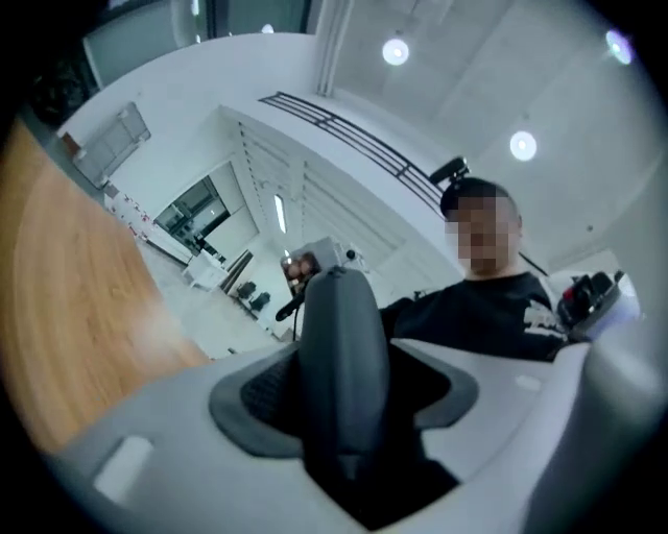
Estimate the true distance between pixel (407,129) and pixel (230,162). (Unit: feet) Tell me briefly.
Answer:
roughly 11.7 ft
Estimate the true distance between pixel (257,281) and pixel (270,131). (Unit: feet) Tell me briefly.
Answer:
roughly 14.3 ft
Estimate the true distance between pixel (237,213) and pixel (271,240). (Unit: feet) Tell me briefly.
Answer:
roughly 5.2 ft
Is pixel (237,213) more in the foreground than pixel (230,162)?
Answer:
no
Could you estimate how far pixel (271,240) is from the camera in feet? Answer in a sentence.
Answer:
I'd estimate 16.9 ft.
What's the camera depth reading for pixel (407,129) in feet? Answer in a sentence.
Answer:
It's 7.4 ft away.
